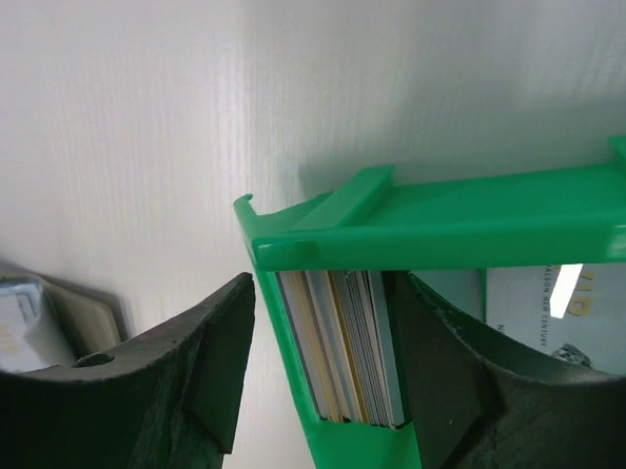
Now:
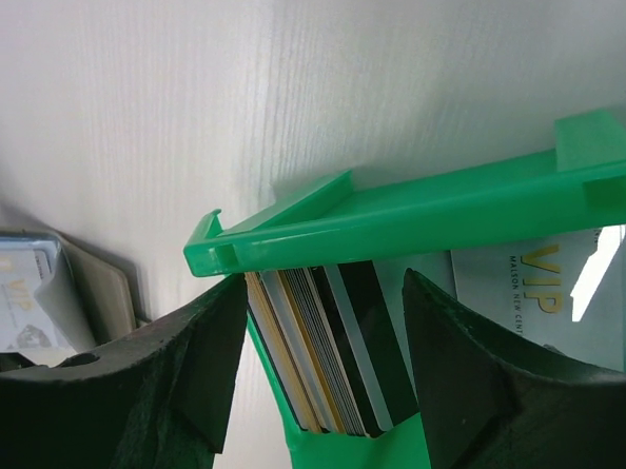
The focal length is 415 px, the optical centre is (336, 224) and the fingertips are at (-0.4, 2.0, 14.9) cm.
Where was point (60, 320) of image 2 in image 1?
[50, 361]
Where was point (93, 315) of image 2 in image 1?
[81, 352]
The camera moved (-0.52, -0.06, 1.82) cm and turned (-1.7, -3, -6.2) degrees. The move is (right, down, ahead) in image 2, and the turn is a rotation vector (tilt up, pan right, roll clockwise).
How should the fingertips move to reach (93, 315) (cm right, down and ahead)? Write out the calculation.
In image 1: (81, 352)
Lens distortion: small
Corrected for the turn = (81, 352) rotated by (1.7, 3, 6.2) degrees = (101, 309)
Parallax in x = 101 - 93 = 8 px, too small to triangulate
Depth by eye ≈ 29.2 cm
Right of the camera ≈ -17.3 cm
Down from the camera ≈ 6.5 cm
Offset = (right, down, depth) - fingertips = (-17.3, 6.5, 29.2) - (-0.4, 2.0, 14.9) = (-16.9, 4.5, 14.3) cm
Between the fingers? no
